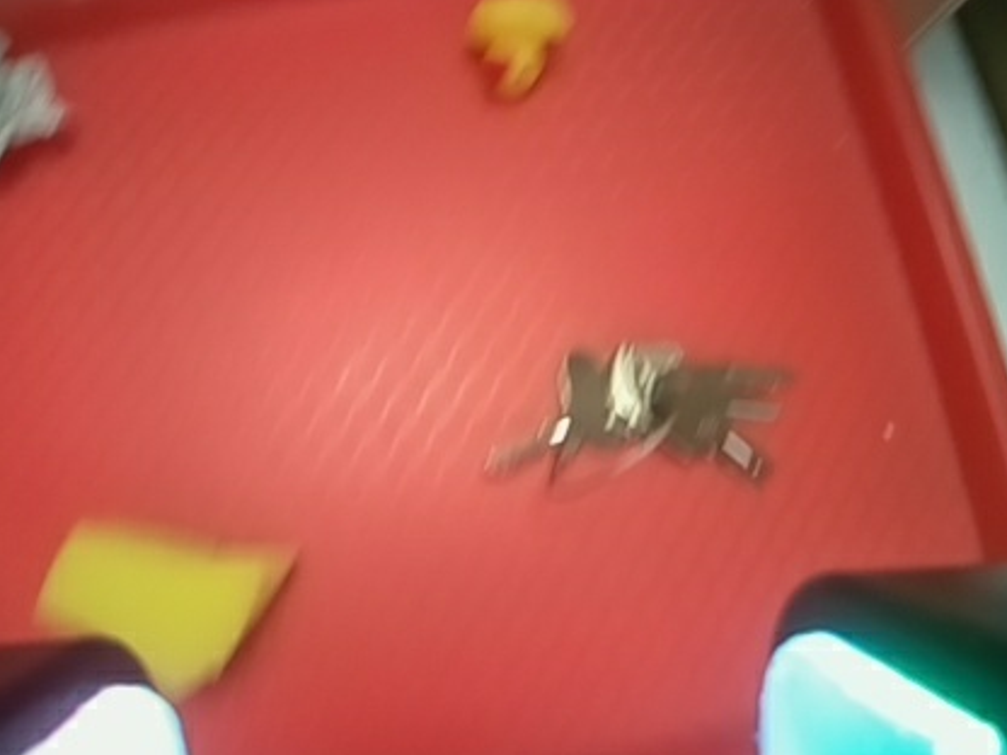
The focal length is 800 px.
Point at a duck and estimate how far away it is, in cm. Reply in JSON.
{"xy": [519, 37], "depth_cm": 25.7}
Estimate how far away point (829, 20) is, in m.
0.280
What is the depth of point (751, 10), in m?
0.279
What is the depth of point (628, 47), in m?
0.272
